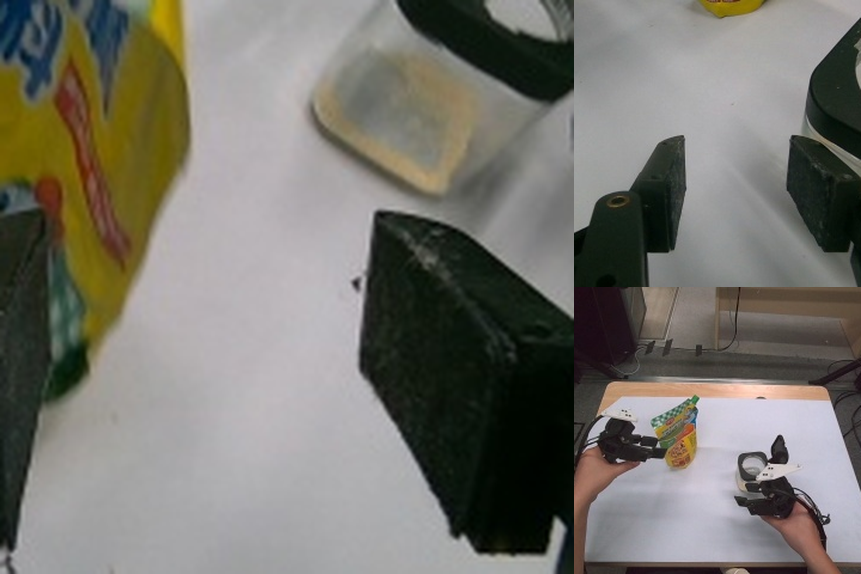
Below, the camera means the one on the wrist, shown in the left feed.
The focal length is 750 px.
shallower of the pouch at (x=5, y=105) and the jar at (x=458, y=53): pouch
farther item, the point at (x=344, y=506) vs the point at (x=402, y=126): point at (x=402, y=126)
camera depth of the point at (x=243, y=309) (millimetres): 271
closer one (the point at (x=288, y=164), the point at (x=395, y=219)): point at (x=395, y=219)
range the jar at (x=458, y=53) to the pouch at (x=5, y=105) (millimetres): 176
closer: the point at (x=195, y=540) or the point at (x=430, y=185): point at (x=195, y=540)
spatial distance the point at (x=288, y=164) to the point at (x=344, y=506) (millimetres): 134
